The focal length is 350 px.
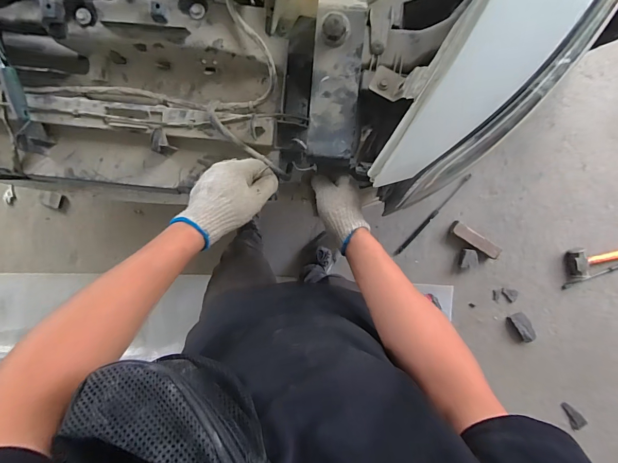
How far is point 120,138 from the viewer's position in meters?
0.50

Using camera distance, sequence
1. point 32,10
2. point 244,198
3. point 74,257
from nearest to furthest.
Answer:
point 244,198 → point 32,10 → point 74,257

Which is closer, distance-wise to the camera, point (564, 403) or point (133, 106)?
point (133, 106)

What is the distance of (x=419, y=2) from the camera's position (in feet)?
1.70

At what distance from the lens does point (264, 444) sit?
0.25 meters

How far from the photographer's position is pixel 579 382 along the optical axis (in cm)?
142.9

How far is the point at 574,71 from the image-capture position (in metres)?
1.26

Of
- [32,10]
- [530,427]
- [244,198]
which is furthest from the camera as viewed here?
[32,10]

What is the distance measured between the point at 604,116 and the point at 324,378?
1603mm

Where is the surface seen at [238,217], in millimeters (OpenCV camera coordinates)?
(-85, -17, 425)

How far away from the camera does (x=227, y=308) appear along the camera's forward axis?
548 millimetres

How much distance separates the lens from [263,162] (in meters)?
0.47

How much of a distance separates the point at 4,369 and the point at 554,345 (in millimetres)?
1733

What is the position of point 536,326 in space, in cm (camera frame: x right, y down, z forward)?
(93.8, 39.2, 145.2)

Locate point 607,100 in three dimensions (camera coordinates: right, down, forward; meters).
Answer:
(1.117, -0.491, 1.319)

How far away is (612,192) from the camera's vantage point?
142.5 cm

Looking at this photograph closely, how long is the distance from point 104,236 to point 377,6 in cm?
128.6

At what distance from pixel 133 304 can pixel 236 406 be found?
152 millimetres

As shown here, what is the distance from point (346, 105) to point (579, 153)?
130.8 centimetres

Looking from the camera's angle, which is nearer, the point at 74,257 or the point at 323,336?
the point at 323,336

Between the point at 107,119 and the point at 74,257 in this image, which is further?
the point at 74,257

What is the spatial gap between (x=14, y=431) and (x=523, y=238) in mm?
1625

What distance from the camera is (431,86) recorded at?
40.1cm
